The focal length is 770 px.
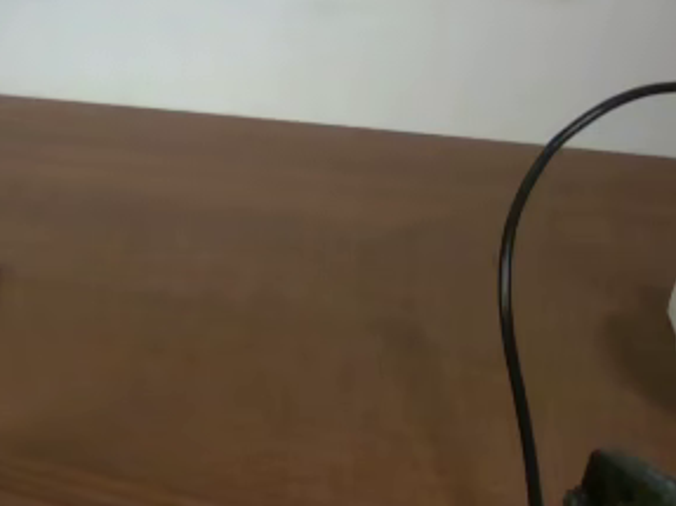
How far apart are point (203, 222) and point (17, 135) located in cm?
20.5

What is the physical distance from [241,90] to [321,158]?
10.2cm

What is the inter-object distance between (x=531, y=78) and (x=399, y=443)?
0.35m

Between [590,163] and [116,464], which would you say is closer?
[116,464]

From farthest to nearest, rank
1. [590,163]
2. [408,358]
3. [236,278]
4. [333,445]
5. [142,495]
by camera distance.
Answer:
1. [590,163]
2. [236,278]
3. [408,358]
4. [333,445]
5. [142,495]

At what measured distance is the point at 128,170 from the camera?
0.55 m

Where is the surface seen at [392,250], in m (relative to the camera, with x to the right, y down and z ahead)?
(0.031, -0.002, 0.477)

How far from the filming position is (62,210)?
0.49 meters

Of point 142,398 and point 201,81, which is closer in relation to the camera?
point 142,398

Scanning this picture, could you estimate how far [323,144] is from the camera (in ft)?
1.98

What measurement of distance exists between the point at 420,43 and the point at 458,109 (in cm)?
6.1

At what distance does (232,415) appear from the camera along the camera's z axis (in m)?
0.35

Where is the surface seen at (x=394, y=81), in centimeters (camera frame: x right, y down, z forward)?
(4.3, -13.6, 60.9)

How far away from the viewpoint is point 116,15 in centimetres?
60.1

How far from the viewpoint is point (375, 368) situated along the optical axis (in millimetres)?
385

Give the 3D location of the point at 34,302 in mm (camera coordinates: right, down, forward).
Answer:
(-166, 28, 403)

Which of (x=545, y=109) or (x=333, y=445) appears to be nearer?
(x=333, y=445)

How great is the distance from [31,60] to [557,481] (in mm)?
529

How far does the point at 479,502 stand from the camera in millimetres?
324

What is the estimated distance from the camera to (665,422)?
37.4cm

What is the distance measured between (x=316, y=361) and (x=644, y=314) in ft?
0.61

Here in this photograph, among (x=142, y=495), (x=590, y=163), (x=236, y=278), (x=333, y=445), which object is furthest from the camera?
(x=590, y=163)

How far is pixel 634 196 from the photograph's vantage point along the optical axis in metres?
0.56
